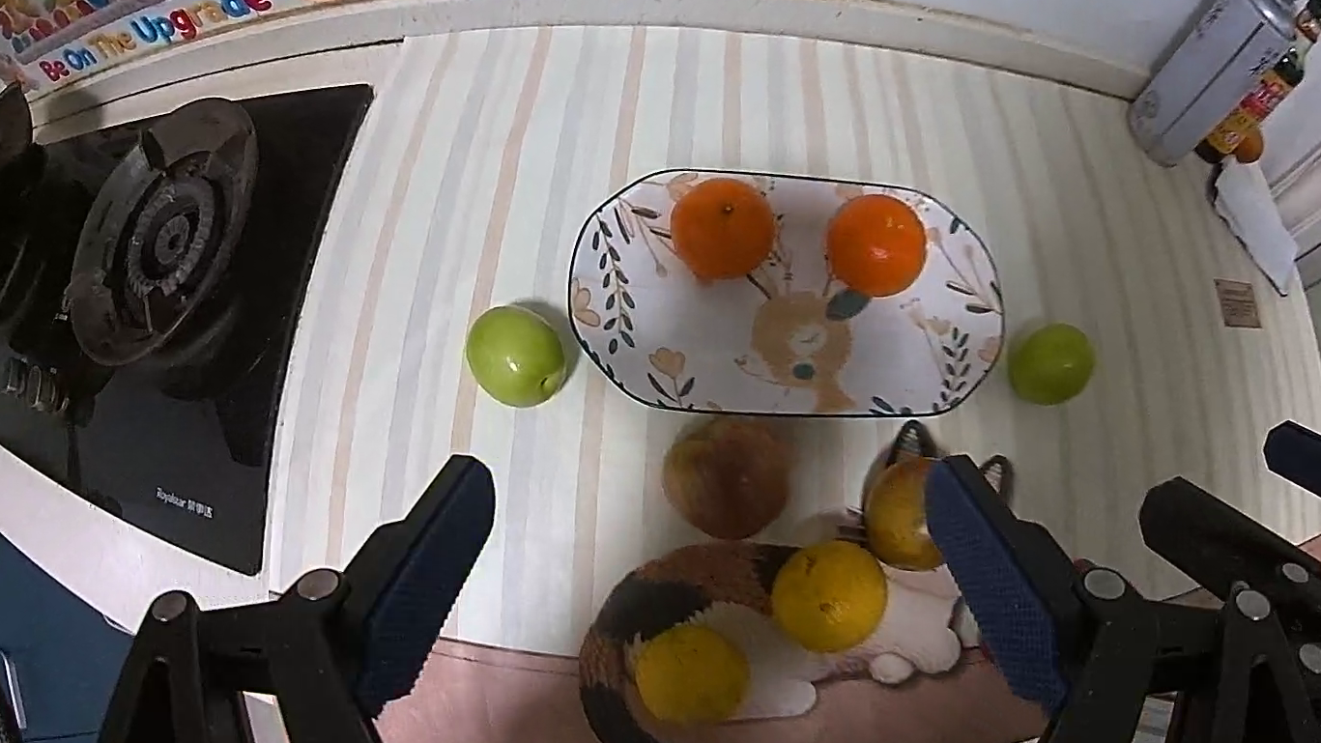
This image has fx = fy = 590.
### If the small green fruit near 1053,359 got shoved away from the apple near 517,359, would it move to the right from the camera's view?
yes

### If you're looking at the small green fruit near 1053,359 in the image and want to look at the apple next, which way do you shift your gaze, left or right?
left

